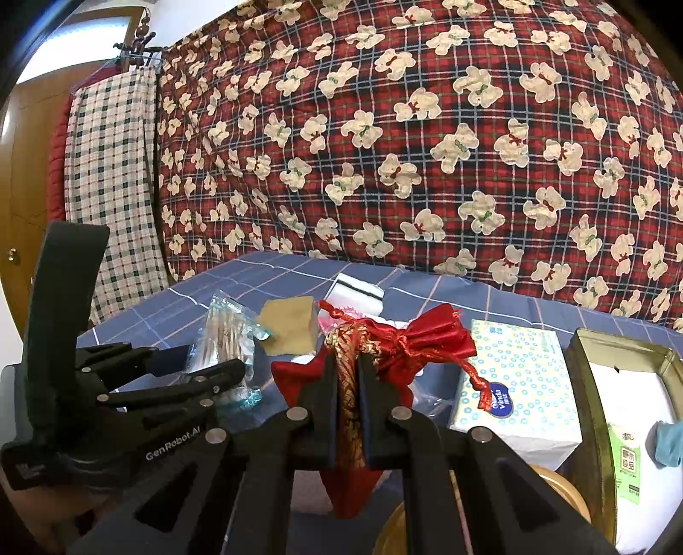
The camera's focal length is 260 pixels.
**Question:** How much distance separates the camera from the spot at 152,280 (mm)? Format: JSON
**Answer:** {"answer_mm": 791}

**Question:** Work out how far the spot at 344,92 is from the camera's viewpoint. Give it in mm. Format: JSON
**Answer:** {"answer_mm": 353}

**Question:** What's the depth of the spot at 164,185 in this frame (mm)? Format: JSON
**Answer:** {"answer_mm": 710}

